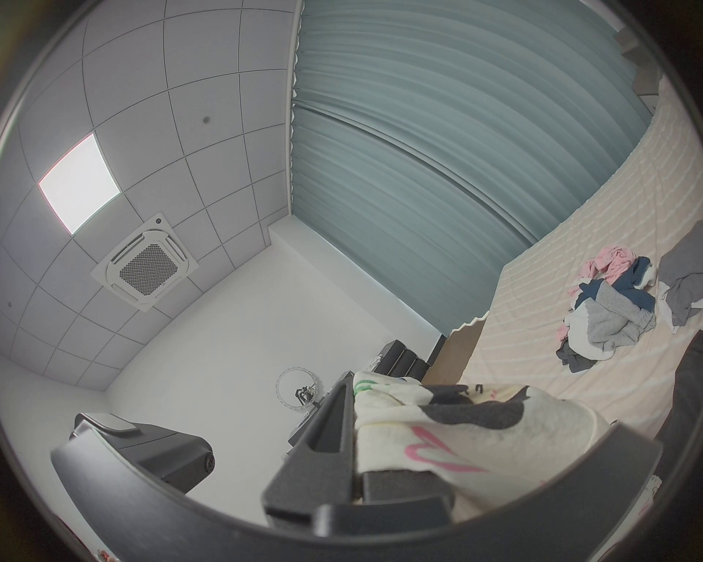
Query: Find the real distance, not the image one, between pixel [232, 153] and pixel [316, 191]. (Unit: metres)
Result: 1.05 meters
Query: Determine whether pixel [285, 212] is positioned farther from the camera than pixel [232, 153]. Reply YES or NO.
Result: YES
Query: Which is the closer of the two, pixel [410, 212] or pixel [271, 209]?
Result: Pixel [410, 212]
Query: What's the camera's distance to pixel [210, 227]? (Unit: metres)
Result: 1.83 meters
